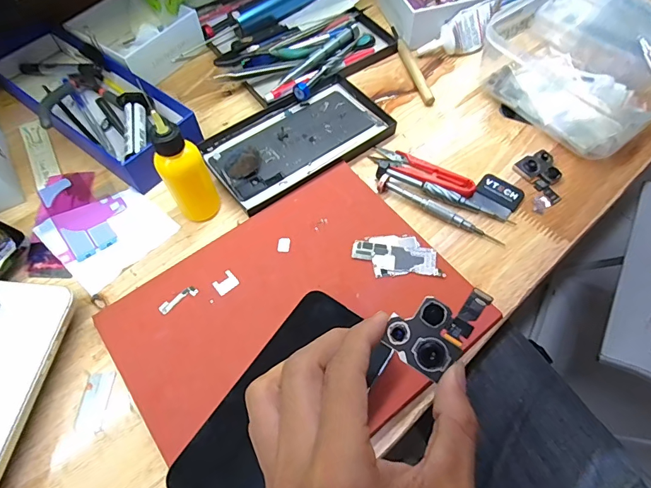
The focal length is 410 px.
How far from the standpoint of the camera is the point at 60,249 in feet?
1.157

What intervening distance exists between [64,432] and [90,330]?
7.2cm

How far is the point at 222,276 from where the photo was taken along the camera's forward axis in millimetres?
332

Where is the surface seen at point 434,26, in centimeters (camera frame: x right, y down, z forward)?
(12.1, -24.1, 45.5)

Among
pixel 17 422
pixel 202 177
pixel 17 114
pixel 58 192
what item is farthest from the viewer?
pixel 17 114

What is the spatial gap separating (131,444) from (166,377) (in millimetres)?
46

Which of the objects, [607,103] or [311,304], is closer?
[311,304]

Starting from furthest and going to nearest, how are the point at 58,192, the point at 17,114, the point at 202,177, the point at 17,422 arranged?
the point at 17,114 > the point at 58,192 > the point at 202,177 > the point at 17,422

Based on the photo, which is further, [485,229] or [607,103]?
[607,103]

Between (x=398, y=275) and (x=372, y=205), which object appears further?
(x=372, y=205)

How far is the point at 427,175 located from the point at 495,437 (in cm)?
28.0

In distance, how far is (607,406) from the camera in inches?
39.00

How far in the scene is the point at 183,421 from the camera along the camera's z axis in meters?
0.279

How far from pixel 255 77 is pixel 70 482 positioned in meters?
0.382

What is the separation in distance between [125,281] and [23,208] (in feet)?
0.435

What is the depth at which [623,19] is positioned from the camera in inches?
18.30

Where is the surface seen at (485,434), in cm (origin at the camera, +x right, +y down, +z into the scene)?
(17.0, 20.2, 43.3)

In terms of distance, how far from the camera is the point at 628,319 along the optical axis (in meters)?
0.601

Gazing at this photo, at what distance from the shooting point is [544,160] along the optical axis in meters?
0.386

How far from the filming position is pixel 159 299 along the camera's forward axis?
0.325 metres

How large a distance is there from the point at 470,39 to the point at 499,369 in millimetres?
367

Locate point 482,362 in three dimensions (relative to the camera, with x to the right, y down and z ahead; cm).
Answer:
(17.3, 13.2, 45.2)

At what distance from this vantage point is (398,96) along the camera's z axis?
0.438 meters
